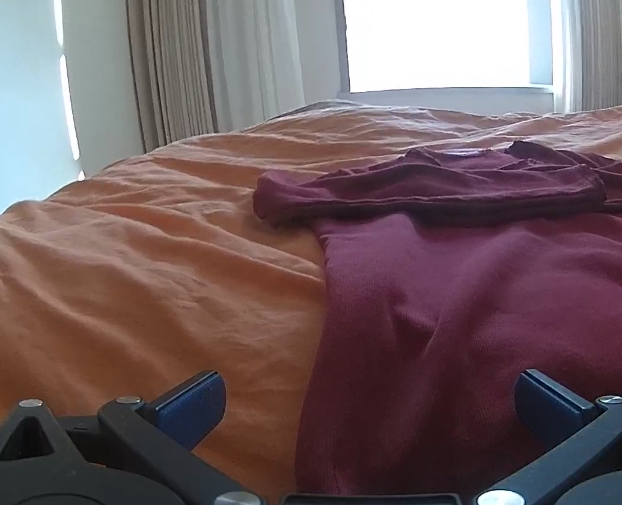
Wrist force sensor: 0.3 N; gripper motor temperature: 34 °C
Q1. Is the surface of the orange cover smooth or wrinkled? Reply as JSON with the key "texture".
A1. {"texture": "wrinkled"}

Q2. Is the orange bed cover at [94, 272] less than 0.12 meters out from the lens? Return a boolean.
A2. false

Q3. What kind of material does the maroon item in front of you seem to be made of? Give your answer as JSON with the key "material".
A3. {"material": "fabric"}

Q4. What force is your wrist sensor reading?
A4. My wrist force sensor is reading 0.3 N.

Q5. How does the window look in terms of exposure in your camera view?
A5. The window is overexposed and looks almost pure white.

